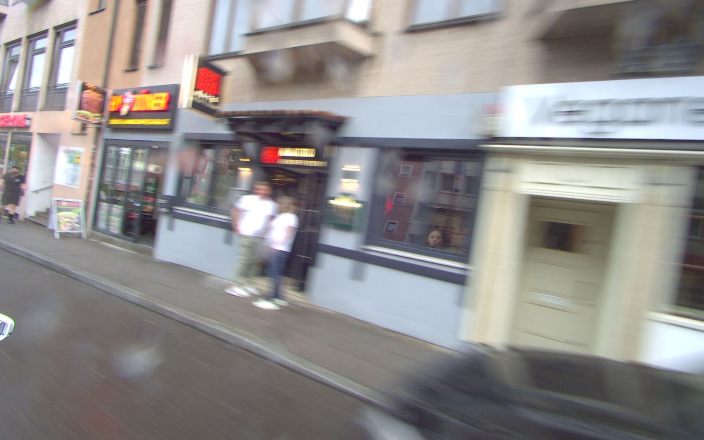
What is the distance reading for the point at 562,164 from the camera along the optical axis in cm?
431

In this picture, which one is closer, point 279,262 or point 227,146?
point 279,262

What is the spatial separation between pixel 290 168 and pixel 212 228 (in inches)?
90.1

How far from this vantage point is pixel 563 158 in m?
4.32

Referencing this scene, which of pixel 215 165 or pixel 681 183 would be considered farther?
pixel 215 165

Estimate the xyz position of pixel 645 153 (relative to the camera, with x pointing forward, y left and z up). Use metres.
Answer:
(3.79, -3.06, 0.76)

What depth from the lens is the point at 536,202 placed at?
17.2ft

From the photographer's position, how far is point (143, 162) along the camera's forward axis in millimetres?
11075

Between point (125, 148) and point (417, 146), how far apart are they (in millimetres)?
8213

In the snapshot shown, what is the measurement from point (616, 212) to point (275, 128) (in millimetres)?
5040

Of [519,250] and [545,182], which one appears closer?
[545,182]

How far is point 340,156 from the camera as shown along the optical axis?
587 cm

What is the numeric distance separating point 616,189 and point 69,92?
47.6 ft

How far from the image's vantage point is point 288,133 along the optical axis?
5.63 m

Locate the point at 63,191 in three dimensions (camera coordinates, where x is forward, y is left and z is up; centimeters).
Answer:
(1112, 889, 112)

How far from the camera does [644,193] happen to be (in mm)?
3881

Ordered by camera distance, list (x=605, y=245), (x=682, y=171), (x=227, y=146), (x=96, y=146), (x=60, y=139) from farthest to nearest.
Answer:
(x=60, y=139), (x=96, y=146), (x=227, y=146), (x=605, y=245), (x=682, y=171)

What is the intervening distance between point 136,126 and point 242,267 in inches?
224

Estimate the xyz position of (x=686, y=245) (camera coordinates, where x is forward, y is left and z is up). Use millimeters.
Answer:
(7512, -6918, -303)

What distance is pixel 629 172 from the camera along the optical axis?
396cm

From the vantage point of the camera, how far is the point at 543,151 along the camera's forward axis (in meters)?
4.30

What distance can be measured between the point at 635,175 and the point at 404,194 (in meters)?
7.33

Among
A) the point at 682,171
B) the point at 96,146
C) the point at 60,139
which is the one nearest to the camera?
the point at 682,171
